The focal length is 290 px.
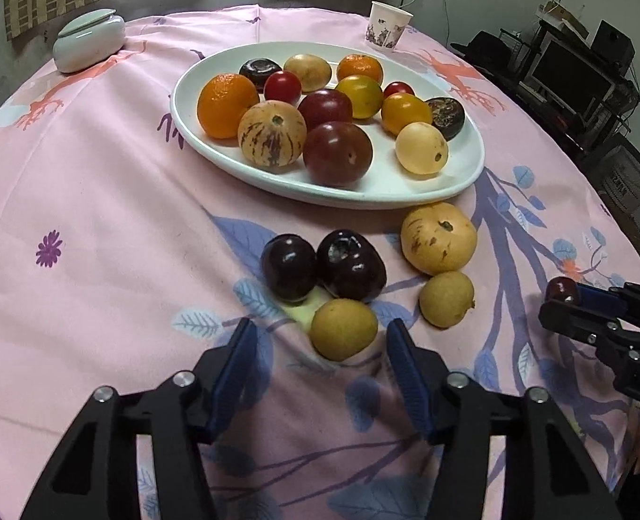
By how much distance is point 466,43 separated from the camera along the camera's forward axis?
98.4cm

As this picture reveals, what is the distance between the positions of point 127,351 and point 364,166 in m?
0.156

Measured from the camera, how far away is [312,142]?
150 millimetres

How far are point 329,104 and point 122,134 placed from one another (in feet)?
0.549

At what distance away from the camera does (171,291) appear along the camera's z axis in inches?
4.98

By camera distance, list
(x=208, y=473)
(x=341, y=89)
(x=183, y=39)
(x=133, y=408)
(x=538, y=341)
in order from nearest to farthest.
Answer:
(x=133, y=408), (x=208, y=473), (x=538, y=341), (x=341, y=89), (x=183, y=39)

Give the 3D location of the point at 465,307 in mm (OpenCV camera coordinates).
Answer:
(72, 24, 129)

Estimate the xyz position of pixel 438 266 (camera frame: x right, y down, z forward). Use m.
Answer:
(0.061, 0.004, 0.140)

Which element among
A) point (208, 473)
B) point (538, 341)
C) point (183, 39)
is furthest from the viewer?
point (183, 39)

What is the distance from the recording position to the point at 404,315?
0.142 m

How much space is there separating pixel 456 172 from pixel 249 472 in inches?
8.74

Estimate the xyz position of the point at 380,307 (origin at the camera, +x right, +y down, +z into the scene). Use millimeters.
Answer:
(30, 24, 142)

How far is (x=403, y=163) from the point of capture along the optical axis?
0.612ft

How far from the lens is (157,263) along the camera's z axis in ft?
0.435

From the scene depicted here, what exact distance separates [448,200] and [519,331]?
0.352ft

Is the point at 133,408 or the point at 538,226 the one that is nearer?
the point at 133,408

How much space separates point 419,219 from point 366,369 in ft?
0.262

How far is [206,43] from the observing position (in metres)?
0.318

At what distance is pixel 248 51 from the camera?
9.13 inches

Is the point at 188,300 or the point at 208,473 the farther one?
the point at 188,300

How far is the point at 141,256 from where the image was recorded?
0.133 metres

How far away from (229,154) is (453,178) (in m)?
0.155

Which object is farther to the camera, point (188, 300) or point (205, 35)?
point (205, 35)
